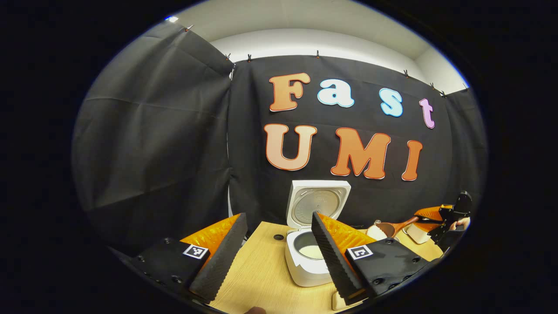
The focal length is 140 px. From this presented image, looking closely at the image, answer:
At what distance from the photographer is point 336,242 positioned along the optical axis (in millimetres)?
81

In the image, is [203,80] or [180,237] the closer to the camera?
[180,237]

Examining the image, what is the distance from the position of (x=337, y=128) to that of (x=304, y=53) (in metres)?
0.738

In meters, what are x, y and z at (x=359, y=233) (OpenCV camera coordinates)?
(0.066, 0.072, 0.086)

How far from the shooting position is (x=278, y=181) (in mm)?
875

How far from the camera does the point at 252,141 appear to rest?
915 millimetres

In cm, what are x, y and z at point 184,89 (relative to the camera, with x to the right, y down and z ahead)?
(-50.4, -41.0, 51.7)

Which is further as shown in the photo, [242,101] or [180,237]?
[242,101]

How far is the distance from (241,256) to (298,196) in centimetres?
40.4

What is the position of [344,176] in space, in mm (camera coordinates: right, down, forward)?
(370, 121, 740)

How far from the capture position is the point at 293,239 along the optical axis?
1.390 ft

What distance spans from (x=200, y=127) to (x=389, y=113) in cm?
115.0

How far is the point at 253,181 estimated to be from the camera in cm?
95.7

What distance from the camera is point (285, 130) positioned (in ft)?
2.694

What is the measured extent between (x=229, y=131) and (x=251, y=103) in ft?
0.882

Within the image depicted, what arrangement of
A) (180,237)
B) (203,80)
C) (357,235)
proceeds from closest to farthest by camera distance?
(357,235) → (180,237) → (203,80)

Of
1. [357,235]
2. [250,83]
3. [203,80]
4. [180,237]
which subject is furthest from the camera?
[250,83]

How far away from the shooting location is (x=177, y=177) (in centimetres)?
54.1

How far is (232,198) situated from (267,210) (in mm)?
277

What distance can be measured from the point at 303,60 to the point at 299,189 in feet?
3.208

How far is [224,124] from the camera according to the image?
90.1 centimetres

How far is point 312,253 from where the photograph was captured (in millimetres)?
407
